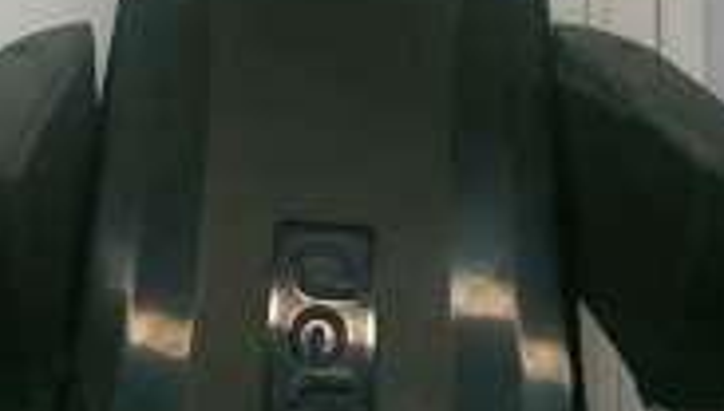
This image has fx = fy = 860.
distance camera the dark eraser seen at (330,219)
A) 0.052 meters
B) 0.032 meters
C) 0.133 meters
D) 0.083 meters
D
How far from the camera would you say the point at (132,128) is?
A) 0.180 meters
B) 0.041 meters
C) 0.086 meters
C
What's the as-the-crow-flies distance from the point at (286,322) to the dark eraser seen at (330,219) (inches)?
0.4 inches.
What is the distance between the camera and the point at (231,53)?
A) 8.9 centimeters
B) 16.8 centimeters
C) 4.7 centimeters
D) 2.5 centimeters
A
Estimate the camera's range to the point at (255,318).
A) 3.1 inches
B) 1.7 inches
A
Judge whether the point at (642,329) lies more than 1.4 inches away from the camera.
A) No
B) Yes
B
